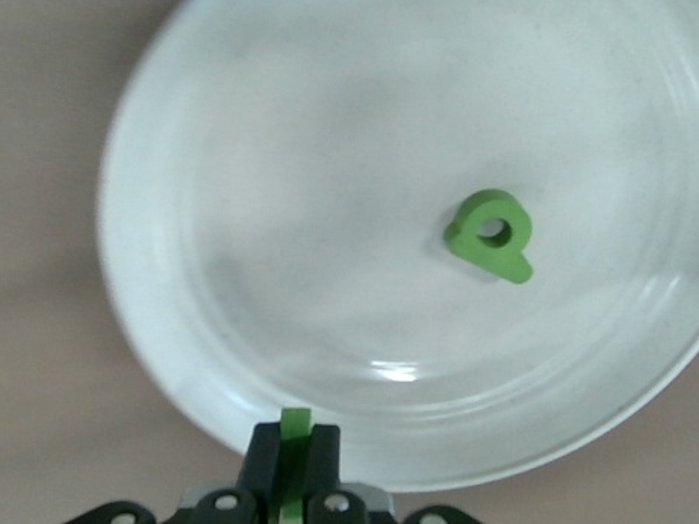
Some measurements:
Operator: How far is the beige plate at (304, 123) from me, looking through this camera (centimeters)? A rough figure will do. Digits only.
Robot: 17
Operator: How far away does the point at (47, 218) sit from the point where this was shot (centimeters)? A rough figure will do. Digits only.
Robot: 19
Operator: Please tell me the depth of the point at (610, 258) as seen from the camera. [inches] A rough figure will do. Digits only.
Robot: 8
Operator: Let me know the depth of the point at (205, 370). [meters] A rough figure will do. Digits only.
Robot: 0.20
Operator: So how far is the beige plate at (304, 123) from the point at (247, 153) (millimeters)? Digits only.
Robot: 19
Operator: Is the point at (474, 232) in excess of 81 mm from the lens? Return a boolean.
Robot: True
